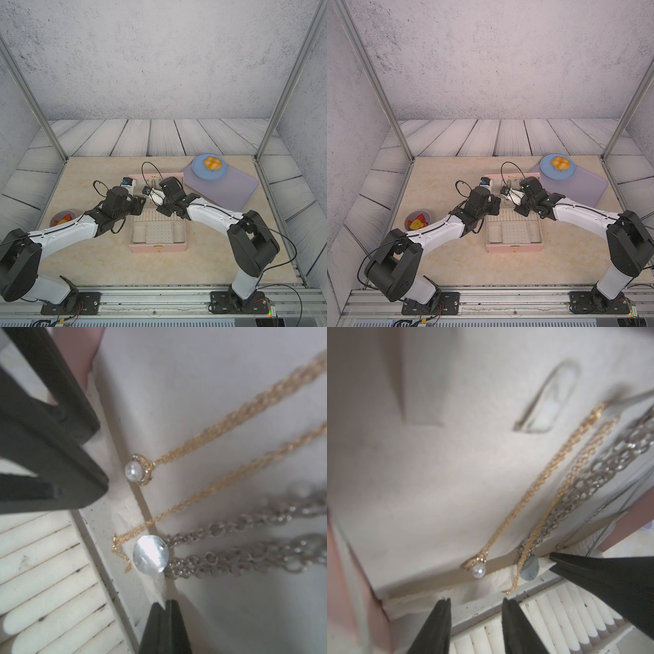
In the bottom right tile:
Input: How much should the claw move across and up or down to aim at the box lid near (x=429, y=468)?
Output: You'd go 1.1 centimeters to the left and 7.3 centimeters up.
